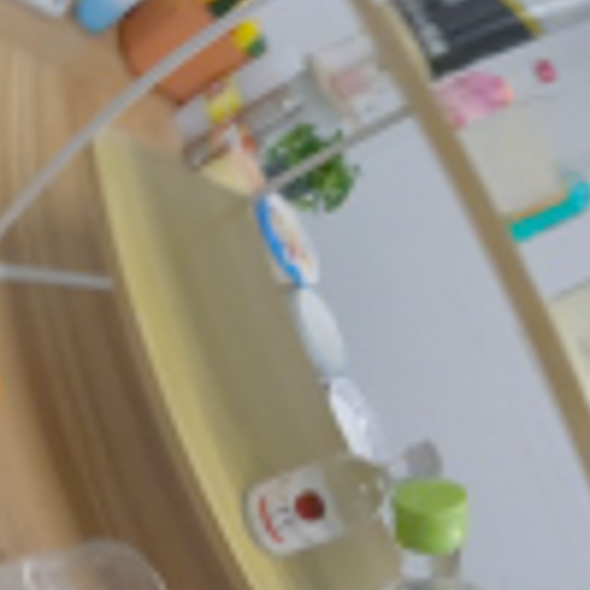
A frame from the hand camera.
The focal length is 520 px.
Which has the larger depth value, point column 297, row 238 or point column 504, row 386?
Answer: point column 504, row 386
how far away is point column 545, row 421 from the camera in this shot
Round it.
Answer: 1.8 m
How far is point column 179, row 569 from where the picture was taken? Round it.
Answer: 0.4 m
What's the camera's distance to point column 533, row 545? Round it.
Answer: 1.7 m
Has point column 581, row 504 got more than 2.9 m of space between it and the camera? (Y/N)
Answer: N
